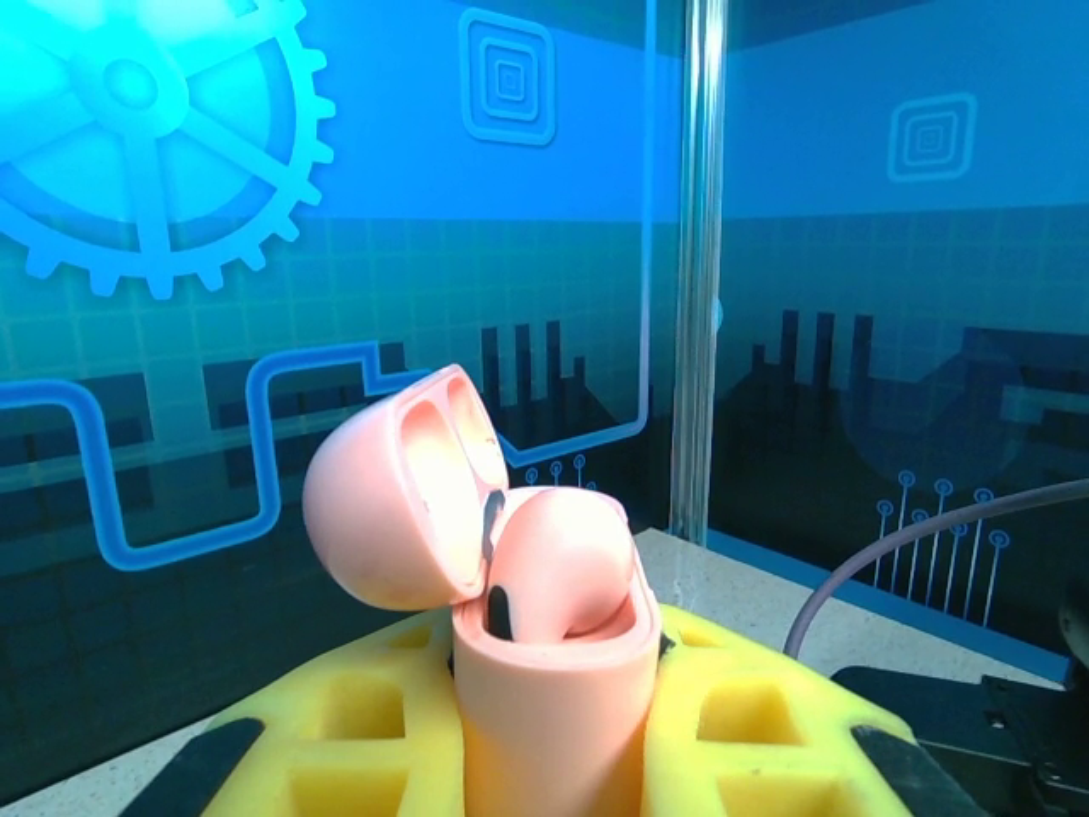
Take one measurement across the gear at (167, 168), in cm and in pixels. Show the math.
True size: about 17.3 cm
Endpoints: (167, 51), (167, 298)
Size in pixels = 298 - 51 = 247 px
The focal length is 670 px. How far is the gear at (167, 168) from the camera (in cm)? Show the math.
Depth = focal length * true size / size in pixels = 670 * 17.3 / 247 = 46.9 cm
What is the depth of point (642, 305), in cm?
82.1
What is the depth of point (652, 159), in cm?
79.3
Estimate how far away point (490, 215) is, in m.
0.659
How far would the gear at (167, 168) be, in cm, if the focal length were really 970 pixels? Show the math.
Depth = focal length * true size / size in pixels = 970 * 17.3 / 247 = 67.9 cm
